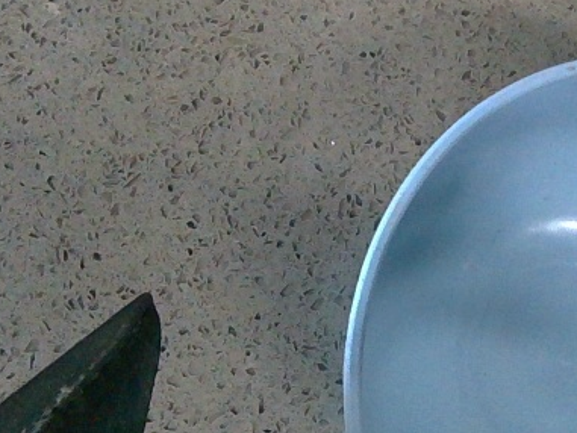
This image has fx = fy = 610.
the blue bowl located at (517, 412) left-right offset from the fingertips: 3.3 centimetres to the right
fingertip plane to the blue bowl: 2.5 centimetres
